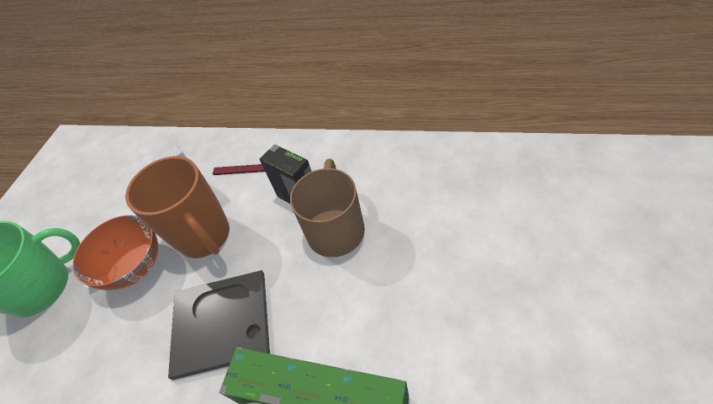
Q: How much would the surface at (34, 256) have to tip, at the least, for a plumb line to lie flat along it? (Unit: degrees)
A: 2°
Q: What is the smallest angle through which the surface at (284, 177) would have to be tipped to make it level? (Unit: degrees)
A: 89°
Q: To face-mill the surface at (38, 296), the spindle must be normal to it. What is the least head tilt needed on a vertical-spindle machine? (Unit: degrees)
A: 82°
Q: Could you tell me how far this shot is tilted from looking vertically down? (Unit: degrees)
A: 37°
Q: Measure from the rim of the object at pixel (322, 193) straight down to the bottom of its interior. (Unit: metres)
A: 0.074 metres
